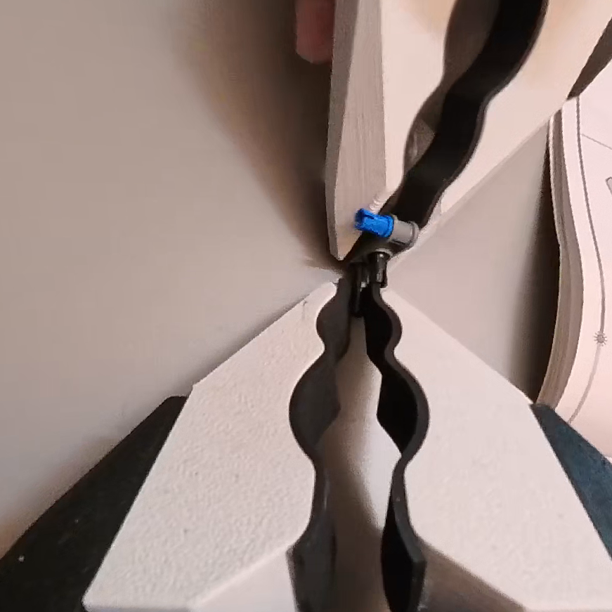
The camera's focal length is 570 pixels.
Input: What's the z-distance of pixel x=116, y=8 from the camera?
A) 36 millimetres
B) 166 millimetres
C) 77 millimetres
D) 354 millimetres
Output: B) 166 millimetres
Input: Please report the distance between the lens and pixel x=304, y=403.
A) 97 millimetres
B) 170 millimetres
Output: A) 97 millimetres
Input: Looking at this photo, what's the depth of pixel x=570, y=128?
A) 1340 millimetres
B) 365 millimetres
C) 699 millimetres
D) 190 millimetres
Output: D) 190 millimetres
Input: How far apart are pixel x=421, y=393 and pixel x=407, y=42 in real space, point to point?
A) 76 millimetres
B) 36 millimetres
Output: A) 76 millimetres
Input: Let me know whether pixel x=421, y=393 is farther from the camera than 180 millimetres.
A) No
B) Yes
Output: A) No
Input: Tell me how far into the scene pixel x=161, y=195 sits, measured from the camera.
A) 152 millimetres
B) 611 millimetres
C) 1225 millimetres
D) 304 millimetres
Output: A) 152 millimetres
